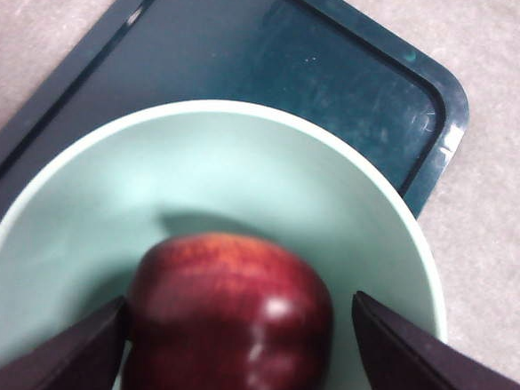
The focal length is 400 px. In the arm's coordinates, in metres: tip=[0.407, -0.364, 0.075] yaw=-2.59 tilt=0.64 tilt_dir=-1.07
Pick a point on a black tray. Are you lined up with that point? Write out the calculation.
Black tray: pixel (307, 57)
Where the gripper would land if lowered vertically: (245, 305)
Offset right in the picture ~ 0.030 m
Offset up in the picture ~ 0.111 m
Picture right, in the arm's axes = (cos(yaw), sin(yaw)) = (cos(-2.59), sin(-2.59)) = (-0.852, -0.524)
Picture up, in the arm's axes = (-sin(yaw), cos(yaw)) = (0.524, -0.852)
Move = offset right * picture right + offset up * picture up = 0.030 * (-0.852, -0.524) + 0.111 * (0.524, -0.852) = (0.033, -0.110) m
Target = tip + move = (0.407, -0.364) + (0.033, -0.110) = (0.440, -0.474) m
Length of the move = sqrt(0.033**2 + (-0.110)**2) = 0.115 m
Lined up (within 0.02 m)? 0.115 >= 0.02, so no
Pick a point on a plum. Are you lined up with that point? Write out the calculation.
Plum: pixel (227, 332)
Where the gripper would land if lowered vertically: (245, 305)
Offset right in the picture ~ -0.006 m
Offset up in the picture ~ -0.008 m
Picture right, in the arm's axes = (cos(yaw), sin(yaw)) = (cos(-2.59), sin(-2.59)) = (-0.852, -0.524)
Picture up, in the arm's axes = (-sin(yaw), cos(yaw)) = (0.524, -0.852)
Move = offset right * picture right + offset up * picture up = -0.006 * (-0.852, -0.524) + (-0.008) * (0.524, -0.852) = (0.001, 0.010) m
Target = tip + move = (0.407, -0.364) + (0.001, 0.010) = (0.408, -0.354) m
Length of the move = sqrt(0.001**2 + 0.010**2) = 0.010 m
Lined up (within 0.02 m)? 0.010 < 0.02, so yes
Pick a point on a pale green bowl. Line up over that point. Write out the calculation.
Pale green bowl: pixel (218, 155)
Where the gripper would land if lowered vertically: (245, 305)
Offset right in the picture ~ -0.008 m
Offset up in the picture ~ 0.047 m
Picture right, in the arm's axes = (cos(yaw), sin(yaw)) = (cos(-2.59), sin(-2.59)) = (-0.852, -0.524)
Picture up, in the arm's axes = (-sin(yaw), cos(yaw)) = (0.524, -0.852)
Move = offset right * picture right + offset up * picture up = -0.008 * (-0.852, -0.524) + 0.047 * (0.524, -0.852) = (0.031, -0.036) m
Target = tip + move = (0.407, -0.364) + (0.031, -0.036) = (0.438, -0.400) m
Length of the move = sqrt(0.031**2 + (-0.036)**2) = 0.048 m
Lined up before moving (within 0.02 m)? 0.048 >= 0.02, so no
